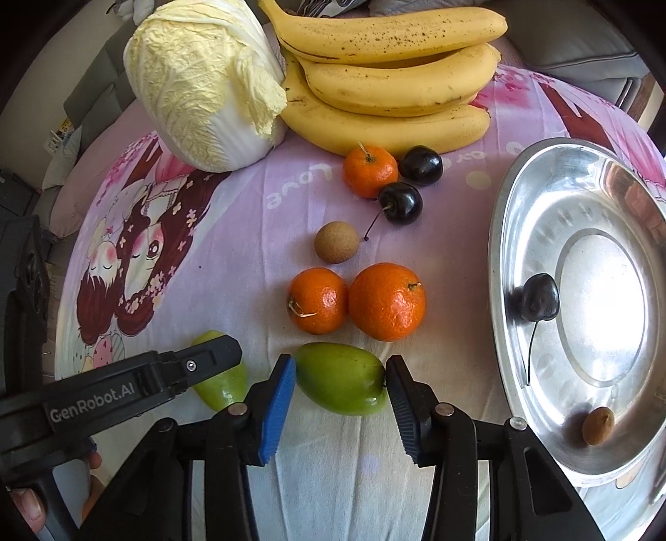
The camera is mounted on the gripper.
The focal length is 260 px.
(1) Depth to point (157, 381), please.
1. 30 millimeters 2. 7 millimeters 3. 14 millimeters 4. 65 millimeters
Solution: 4
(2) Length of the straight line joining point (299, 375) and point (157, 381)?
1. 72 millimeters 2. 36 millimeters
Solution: 1
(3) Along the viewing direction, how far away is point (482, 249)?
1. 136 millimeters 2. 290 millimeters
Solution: 1
